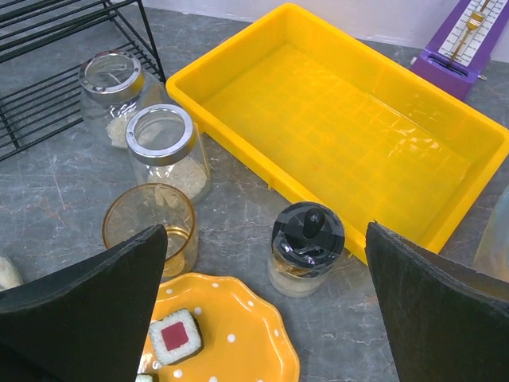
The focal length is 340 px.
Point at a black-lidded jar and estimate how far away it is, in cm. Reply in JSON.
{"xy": [308, 232], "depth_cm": 28.5}
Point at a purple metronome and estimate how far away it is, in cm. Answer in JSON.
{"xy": [453, 59], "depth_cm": 45.2}
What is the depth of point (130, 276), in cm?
11.1
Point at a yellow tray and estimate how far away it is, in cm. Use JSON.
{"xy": [355, 137], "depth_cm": 47.5}
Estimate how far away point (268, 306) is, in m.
0.343
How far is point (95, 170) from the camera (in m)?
0.442
